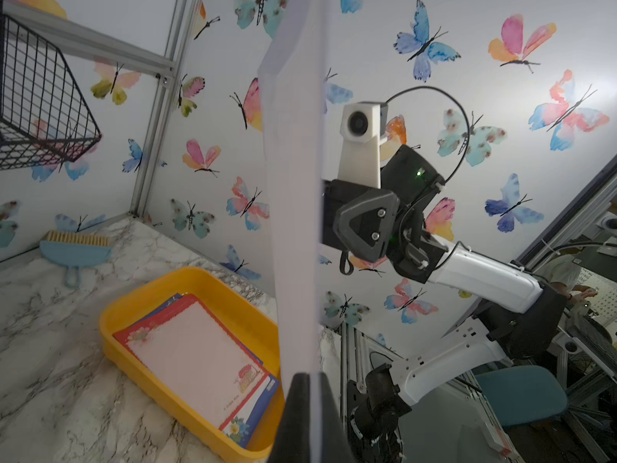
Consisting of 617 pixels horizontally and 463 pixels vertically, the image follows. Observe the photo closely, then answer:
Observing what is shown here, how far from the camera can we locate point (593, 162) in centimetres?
60.6

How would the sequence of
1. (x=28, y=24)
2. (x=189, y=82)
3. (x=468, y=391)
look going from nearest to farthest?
(x=28, y=24) → (x=189, y=82) → (x=468, y=391)

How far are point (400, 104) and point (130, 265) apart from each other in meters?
0.73

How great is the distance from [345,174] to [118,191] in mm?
691

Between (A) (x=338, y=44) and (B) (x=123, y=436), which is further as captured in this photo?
(A) (x=338, y=44)

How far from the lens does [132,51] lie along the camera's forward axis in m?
0.51

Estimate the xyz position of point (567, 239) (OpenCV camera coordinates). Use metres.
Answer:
(0.632, 0.019, 0.643)

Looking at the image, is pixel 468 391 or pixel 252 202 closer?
pixel 252 202

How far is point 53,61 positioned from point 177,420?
0.56 m

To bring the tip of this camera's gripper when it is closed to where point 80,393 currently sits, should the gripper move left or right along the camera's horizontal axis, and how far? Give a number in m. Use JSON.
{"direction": "left", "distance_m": 0.339}

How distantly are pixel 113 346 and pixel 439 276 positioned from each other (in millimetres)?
497

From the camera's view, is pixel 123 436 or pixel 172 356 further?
pixel 172 356

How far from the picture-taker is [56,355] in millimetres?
396

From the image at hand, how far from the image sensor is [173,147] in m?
0.73

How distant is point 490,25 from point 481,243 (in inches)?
18.35

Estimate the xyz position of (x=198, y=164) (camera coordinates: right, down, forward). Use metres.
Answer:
(-0.316, -0.177, 0.739)

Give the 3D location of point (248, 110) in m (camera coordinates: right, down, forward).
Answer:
(-0.155, -0.291, 0.670)

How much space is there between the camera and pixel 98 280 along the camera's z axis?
1.740ft

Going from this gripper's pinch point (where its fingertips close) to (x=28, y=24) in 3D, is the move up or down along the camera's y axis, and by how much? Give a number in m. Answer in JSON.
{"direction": "up", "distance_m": 0.314}

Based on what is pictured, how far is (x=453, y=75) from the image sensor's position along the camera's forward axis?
1.921 feet

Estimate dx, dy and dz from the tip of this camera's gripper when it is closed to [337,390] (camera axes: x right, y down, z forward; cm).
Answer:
(7.1, 30.9, 53.0)

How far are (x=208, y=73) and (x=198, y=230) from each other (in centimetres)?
41.3

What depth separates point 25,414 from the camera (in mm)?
331

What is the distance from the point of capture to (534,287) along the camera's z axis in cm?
38.0

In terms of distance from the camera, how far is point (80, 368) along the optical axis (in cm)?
39.9

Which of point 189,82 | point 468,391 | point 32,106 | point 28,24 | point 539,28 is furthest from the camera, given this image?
point 468,391

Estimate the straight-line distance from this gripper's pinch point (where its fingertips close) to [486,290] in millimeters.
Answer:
389
